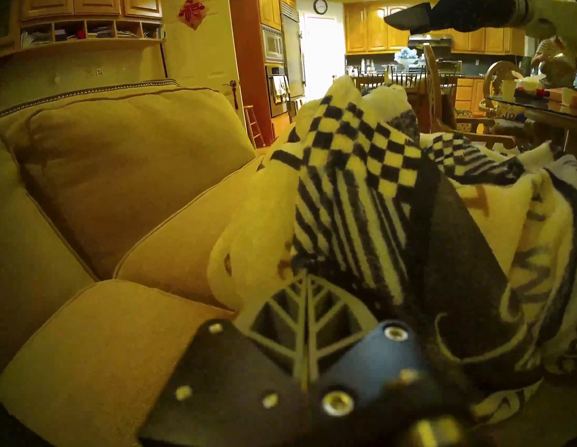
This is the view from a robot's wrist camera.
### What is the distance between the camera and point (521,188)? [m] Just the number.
0.134

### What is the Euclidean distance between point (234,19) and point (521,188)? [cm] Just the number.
389.2

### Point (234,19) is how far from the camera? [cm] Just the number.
291.6

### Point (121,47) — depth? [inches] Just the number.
70.7

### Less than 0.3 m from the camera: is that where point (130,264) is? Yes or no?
No

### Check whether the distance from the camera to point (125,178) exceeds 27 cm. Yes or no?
Yes

